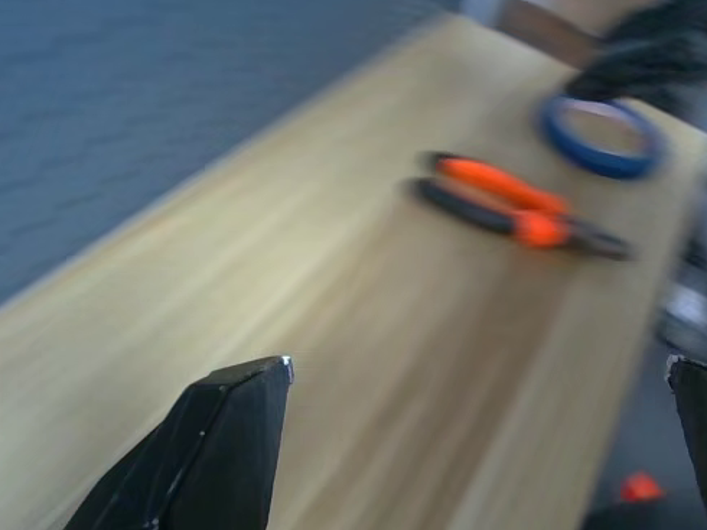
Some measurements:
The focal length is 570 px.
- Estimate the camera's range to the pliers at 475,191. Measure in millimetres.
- approximately 401 millimetres
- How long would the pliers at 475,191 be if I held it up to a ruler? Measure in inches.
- approximately 5.8 inches
